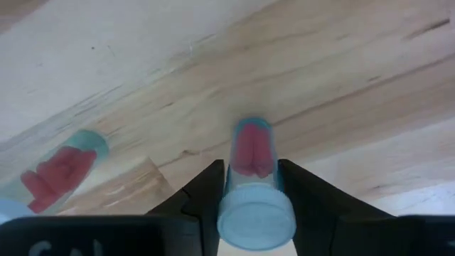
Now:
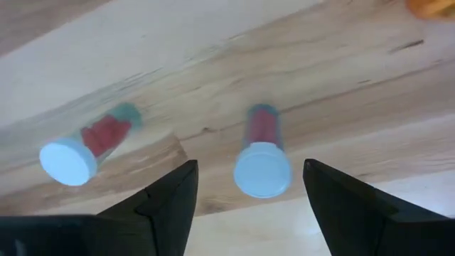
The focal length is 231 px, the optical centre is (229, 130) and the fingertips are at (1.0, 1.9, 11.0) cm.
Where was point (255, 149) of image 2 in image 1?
[244, 196]
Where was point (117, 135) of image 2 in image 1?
[78, 171]
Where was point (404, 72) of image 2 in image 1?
[426, 62]
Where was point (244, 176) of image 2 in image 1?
[231, 230]
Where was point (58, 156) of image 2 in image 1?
out of view
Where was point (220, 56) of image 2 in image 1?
[192, 63]
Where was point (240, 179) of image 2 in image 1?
[227, 233]
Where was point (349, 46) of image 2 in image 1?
[354, 36]
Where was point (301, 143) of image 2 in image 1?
[299, 158]
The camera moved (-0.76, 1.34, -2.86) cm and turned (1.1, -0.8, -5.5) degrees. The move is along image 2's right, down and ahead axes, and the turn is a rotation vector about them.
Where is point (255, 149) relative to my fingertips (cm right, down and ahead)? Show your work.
Same point in image 1: (244, 196)
Lens distortion: small
Without the rotation = (244, 196) rotated by (-1.1, 0.8, 5.5) degrees = (241, 202)
Parallax in y = 202 - 149 = 53 px
Pixels from centre = 202 - 130 = 72 px
Depth = (focal length * move down - pixels from centre * move ahead) / parallax = (231 * 1.34 - 72 * (-2.86)) / 53 = (309.54 - (-205.92)) / 53 = 515.46 / 53 = 9.7 cm
Right of the camera = (x - centre x) * depth / focal length = (255 - 229) * 9.7 / 231 = 1.1 cm
Down from the camera = (y - centre y) * depth / focal length = (149 - 130) * 9.7 / 231 = 0.8 cm
From the fingertips = (right, down, depth) - fingertips = (1.1, 0.8, 9.7) - (1.0, 1.9, 11.0) = (0.1, -1.1, -1.3) cm
Between the fingers? maybe
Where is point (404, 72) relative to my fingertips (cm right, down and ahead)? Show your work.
Same point in image 1: (426, 62)
Lens distortion: small
Without the rotation = (426, 62) rotated by (-1.1, 0.8, 5.5) degrees = (436, 85)
Parallax in x = 436 - 404 = 32 px
Pixels from centre = 436 - 229 = 207 px
Depth = (focal length * move right - pixels from centre * move ahead) / parallax = (231 * (-0.76) - 207 * (-2.86)) / 32 = (-175.56 - (-592.02)) / 32 = 416.46 / 32 = 13.0 cm
Right of the camera: about 10.0 cm
Down from the camera: about -3.3 cm
From the fingertips = (right, down, depth) - fingertips = (10.0, -3.3, 13.0) - (1.0, 1.9, 11.0) = (9.0, -5.2, 2.0) cm
Between the fingers? no
